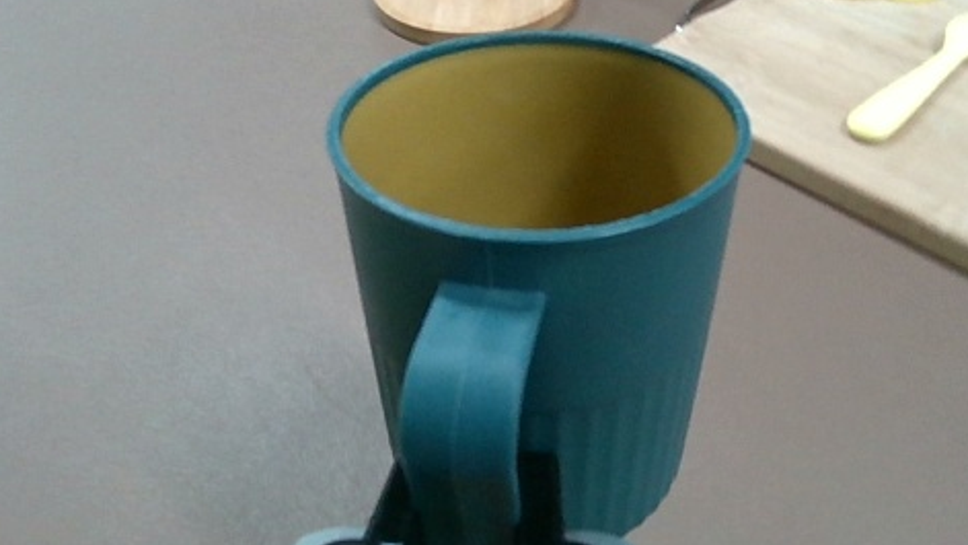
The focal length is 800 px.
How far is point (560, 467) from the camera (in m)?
0.155
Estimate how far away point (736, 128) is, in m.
0.149
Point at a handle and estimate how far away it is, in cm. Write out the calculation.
Position in the image: (463, 393)
Edge pixels: (402, 456), (517, 466)
Apparent span = √((517 - 402)² + (466 - 456)²) = 115 px
Physical span ≈ 1.8 cm
Depth = focal length · physical span / apparent span = 800 · 1.8 / 115 = 12.5 cm
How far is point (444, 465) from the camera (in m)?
0.119
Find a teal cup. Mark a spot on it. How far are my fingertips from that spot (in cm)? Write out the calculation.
Where the fingertips would meet: pixel (476, 530), depth ≈ 16.4 cm
Teal cup: pixel (535, 179), depth ≈ 19.9 cm
Forward = object depth - fingertip depth = 19.9 - 16.4 = 3.5 cm
Right of the fingertips ≈ 1.3 cm
Down from the fingertips ≈ -7.4 cm
Straight-line distance = √(forward² + right² + down²) = √(3.5² + 1.3² + (-7.4)²) = 8.3 cm
